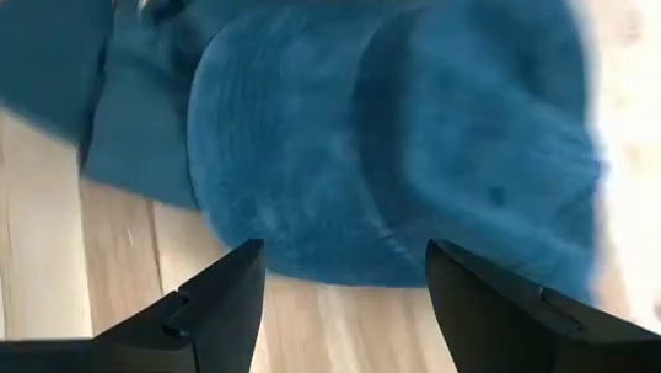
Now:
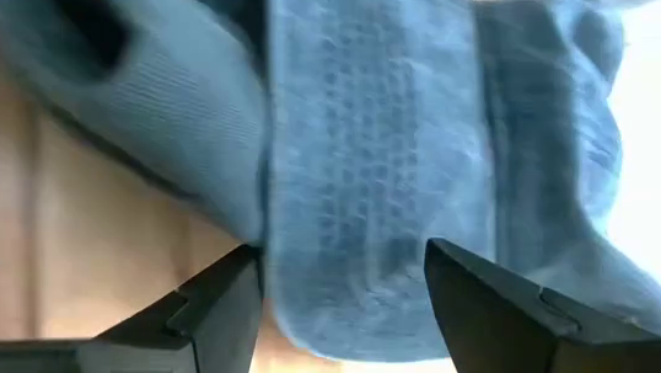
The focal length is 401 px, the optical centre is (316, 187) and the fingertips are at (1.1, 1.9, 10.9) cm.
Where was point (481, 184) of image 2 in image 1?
[348, 167]
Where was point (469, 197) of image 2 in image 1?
[338, 177]
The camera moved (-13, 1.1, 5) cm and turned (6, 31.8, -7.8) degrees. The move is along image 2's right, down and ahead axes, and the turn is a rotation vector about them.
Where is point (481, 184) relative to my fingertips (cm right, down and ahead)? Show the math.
In image 1: (348, 167)
Lens distortion: small
With the camera's turn undone = (348, 167) rotated by (-6, -31.8, 7.8) degrees = (110, 198)
Disparity in x = 110 - 481 = -371 px
Pixels from centre = 110 - 316 = -206 px
Depth = (focal length * move right - pixels from centre * move ahead) / disparity = (401 * (-13) - (-206) * 5) / (-371) = (-5213 - (-1030)) / (-371) = -4183 / (-371) = 11.3 cm
Right of the camera = (x - centre x) * depth / focal length = (481 - 316) * 11.3 / 401 = 4.6 cm
Down from the camera = (y - centre y) * depth / focal length = (184 - 187) * 11.3 / 401 = -0.1 cm
Offset = (right, down, depth) - fingertips = (4.6, -0.1, 11.3) - (1.1, 1.9, 10.9) = (3.5, -2.0, 0.4) cm
Would the fingertips close on that exact spot? maybe
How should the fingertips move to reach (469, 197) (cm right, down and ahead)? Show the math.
In image 1: (338, 177)
Lens distortion: small
With the camera's turn undone = (338, 177) rotated by (-6, -31.8, 7.8) degrees = (95, 208)
Disparity in x = 95 - 469 = -374 px
Pixels from centre = 95 - 316 = -221 px
Depth = (focal length * move right - pixels from centre * move ahead) / disparity = (401 * (-13) - (-221) * 5) / (-374) = (-5213 - (-1105)) / (-374) = -4108 / (-374) = 11.0 cm
Right of the camera = (x - centre x) * depth / focal length = (469 - 316) * 11.0 / 401 = 4.2 cm
Down from the camera = (y - centre y) * depth / focal length = (197 - 187) * 11.0 / 401 = 0.3 cm
Offset = (right, down, depth) - fingertips = (4.2, 0.3, 11.0) - (1.1, 1.9, 10.9) = (3.1, -1.6, 0.1) cm
Would the fingertips close on that exact spot? maybe
